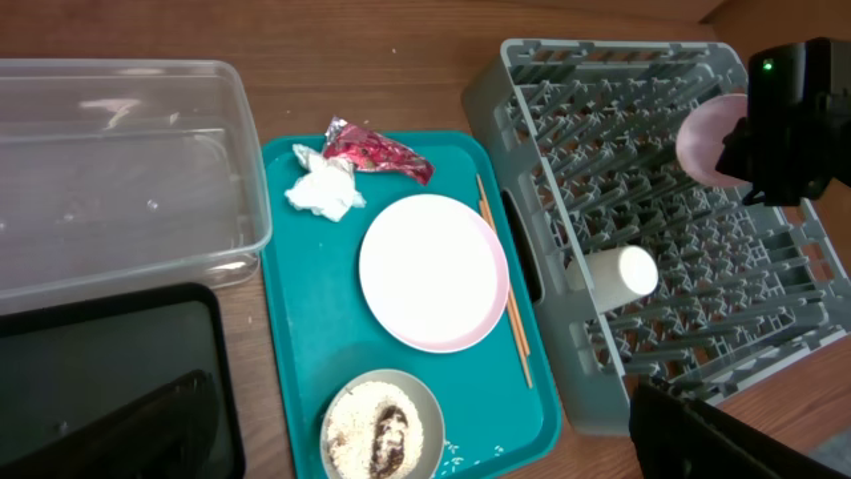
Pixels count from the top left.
how far do I still have to push forward to be even with the pale pink plate at (x=432, y=254)
392 mm
From this vantage point, how far off is the white tissue?
471 mm
so is the red wrapper left of the tool tip or what
Answer yes or no.
yes
Could you work out how far sideways the hand needs to shift to line up with the white tissue?
left: 112 mm
Could you tell me how far to the left or right the pale pink plate at (x=432, y=254) is from the fingers?
right: 7 mm
